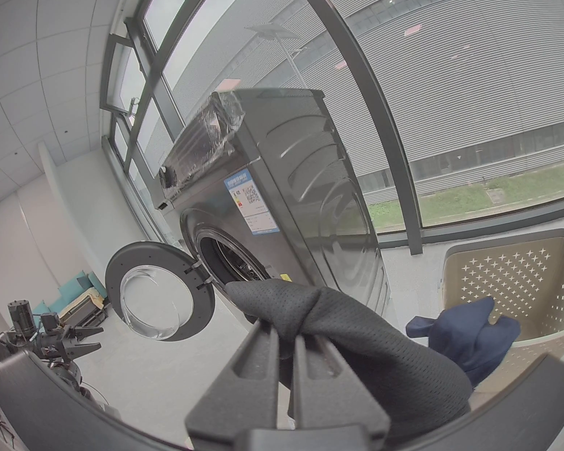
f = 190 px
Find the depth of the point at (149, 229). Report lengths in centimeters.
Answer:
approximately 350.3 cm
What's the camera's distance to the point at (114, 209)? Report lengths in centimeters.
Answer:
approximately 309.5 cm
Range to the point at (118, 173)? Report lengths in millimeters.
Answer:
approximately 3055 mm
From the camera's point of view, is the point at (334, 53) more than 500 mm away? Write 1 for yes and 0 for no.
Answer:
1
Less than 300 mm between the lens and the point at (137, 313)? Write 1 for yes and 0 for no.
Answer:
0
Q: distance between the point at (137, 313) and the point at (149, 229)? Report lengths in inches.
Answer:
approximately 143.8 in
